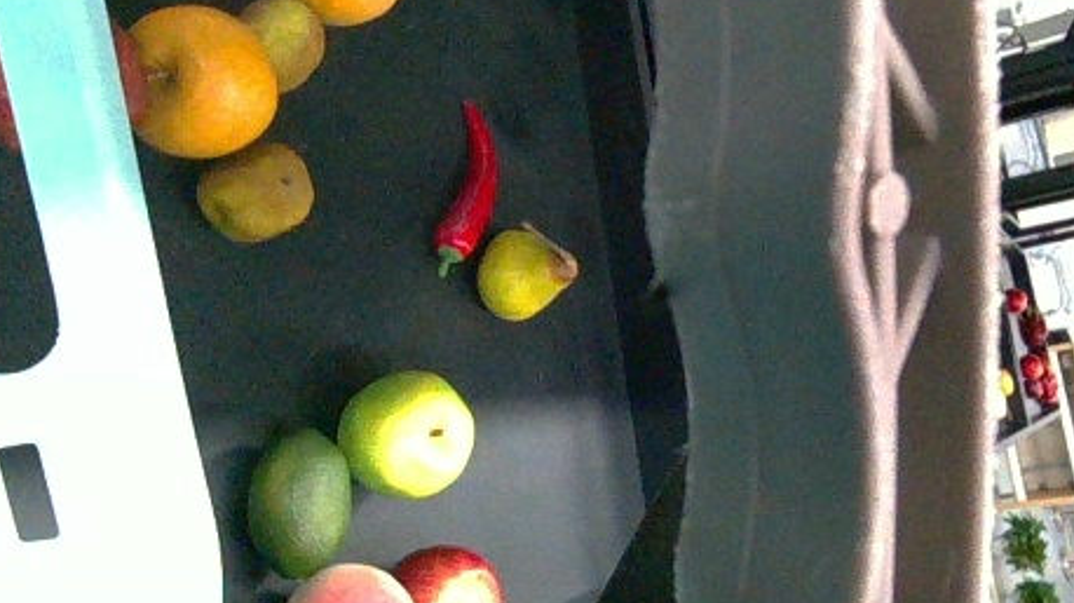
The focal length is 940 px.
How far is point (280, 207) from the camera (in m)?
0.54
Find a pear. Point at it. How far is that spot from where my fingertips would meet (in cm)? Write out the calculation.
Where the fingertips would meet: at (743, 475), depth ~ 10.2 cm
Pear: at (524, 275), depth ~ 74.2 cm
Forward = object depth - fingertip depth = 74.2 - 10.2 = 64.0 cm
Right of the fingertips ~ -11.8 cm
Down from the fingertips ~ -2.4 cm
Straight-line distance = sqrt(forward**2 + right**2 + down**2) = sqrt(64.0**2 + (-11.8)**2 + (-2.4)**2) = 65.1 cm
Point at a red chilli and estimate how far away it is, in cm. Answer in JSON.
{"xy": [479, 195], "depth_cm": 75.0}
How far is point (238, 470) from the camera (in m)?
0.52
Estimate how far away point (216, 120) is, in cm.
48.9
